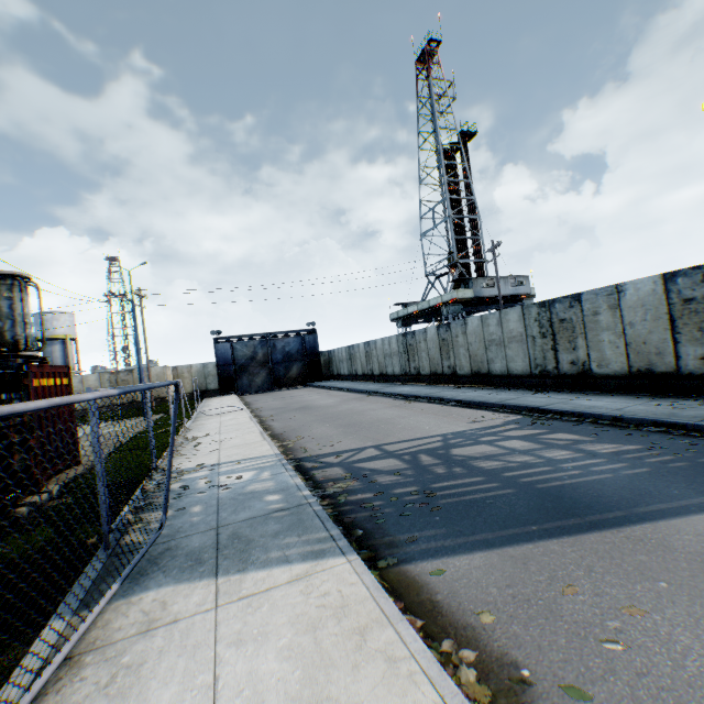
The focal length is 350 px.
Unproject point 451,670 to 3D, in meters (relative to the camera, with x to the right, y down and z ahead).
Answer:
(0.73, 2.33, 2.58)

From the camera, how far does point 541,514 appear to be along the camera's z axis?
183 inches

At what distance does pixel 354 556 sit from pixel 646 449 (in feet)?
19.9

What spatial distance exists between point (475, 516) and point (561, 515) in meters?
1.06

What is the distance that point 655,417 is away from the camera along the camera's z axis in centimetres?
788

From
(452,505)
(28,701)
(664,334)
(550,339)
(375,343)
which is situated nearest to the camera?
(28,701)

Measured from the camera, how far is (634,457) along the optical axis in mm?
6238

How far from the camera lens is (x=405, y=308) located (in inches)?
1576

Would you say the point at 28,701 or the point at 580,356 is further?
the point at 580,356

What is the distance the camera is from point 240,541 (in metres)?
4.54

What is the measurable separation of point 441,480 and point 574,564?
2.81 metres

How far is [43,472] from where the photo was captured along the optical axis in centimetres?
847

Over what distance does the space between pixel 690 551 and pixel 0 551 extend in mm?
8801

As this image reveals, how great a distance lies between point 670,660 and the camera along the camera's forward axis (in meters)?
2.45

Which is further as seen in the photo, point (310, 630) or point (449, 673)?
point (310, 630)

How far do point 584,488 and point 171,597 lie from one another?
18.3 feet

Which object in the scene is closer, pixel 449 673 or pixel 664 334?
pixel 449 673

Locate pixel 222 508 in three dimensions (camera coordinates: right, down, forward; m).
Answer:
(-2.10, 2.55, 5.73)

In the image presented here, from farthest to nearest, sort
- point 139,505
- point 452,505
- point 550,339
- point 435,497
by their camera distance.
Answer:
1. point 550,339
2. point 139,505
3. point 435,497
4. point 452,505

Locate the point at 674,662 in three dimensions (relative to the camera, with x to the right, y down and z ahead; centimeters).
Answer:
(223, 214, 243)

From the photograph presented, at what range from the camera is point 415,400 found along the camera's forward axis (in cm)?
1655

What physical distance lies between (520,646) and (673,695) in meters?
0.88

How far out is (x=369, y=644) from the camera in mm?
2668
